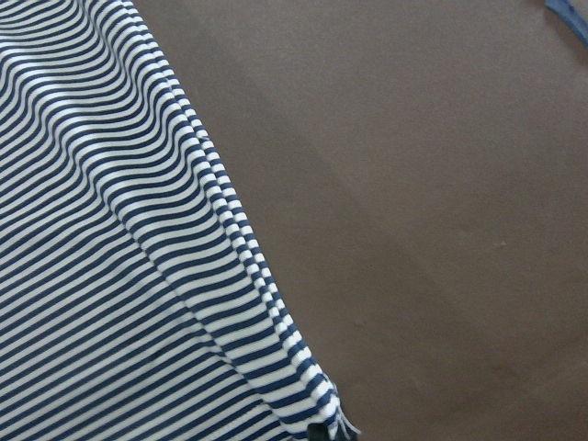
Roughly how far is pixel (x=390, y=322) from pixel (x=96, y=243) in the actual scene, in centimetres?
approximately 14.3 centimetres

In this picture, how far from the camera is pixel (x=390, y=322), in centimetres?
approximately 19.7 centimetres

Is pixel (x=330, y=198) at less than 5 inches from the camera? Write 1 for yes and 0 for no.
0

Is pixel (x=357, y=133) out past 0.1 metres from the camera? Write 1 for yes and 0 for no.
1

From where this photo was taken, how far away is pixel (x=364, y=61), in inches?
approximately 8.5 inches

